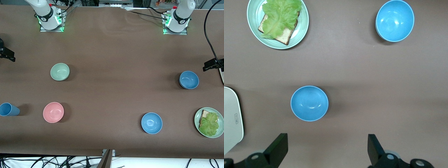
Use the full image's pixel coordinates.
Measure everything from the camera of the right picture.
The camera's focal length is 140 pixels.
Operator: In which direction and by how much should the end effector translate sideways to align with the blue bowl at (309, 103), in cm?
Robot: left by 9.8
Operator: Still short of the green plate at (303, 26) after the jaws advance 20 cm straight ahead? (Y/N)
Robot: Y.
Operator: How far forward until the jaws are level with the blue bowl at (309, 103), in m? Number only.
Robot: 0.363
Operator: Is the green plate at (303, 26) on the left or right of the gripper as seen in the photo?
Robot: left
